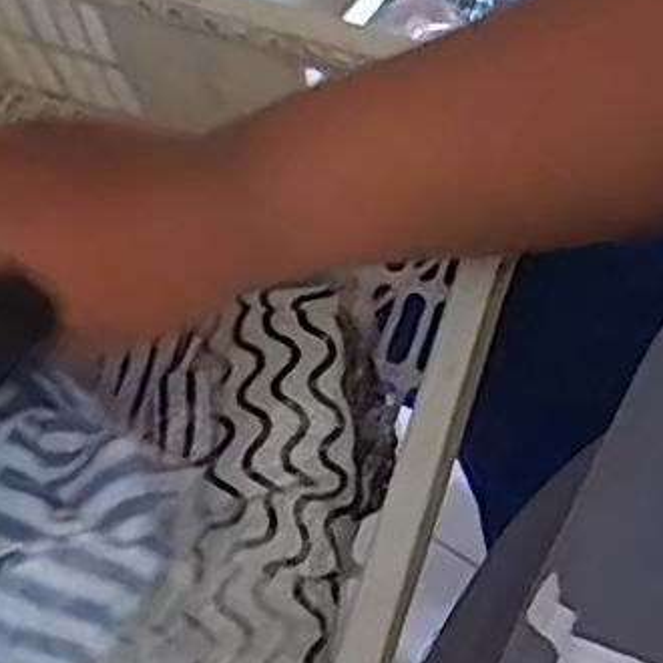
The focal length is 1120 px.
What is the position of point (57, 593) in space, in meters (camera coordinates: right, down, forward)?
(-0.077, 0.074, 0.342)

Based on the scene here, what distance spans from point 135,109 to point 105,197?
21.6 cm

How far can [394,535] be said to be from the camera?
39.8cm

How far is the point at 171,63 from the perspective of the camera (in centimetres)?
53.0

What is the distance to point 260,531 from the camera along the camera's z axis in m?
0.487

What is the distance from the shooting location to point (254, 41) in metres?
0.483

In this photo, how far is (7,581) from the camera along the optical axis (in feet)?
1.115

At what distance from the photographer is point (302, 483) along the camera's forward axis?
491mm

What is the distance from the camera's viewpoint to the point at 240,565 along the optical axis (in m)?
0.488

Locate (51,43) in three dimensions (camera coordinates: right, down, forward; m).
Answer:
(-0.135, -0.141, 0.552)

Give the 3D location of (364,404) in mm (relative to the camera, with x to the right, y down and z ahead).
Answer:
(16, 32, 521)

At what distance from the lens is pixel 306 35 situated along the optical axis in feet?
1.538

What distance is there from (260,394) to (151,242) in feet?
0.446

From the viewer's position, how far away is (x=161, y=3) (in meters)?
0.485
